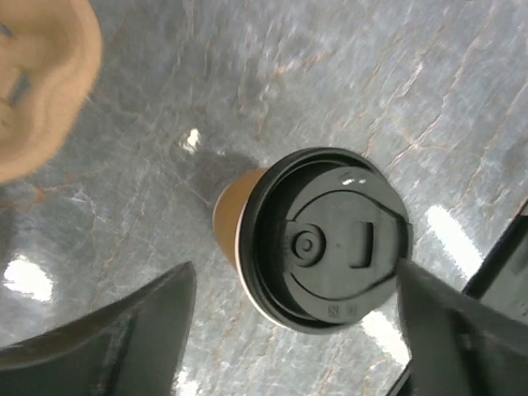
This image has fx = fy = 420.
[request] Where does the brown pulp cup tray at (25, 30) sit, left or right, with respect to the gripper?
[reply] left
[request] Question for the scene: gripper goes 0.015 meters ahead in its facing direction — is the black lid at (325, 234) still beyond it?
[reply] Yes.
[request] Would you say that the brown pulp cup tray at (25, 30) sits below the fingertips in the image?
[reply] No.
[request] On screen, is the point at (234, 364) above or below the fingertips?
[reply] Below.
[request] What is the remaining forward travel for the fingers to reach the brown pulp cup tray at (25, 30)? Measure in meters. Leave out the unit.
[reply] 0.127
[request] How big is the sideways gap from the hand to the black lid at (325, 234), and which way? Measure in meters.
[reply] 0.013 to the right
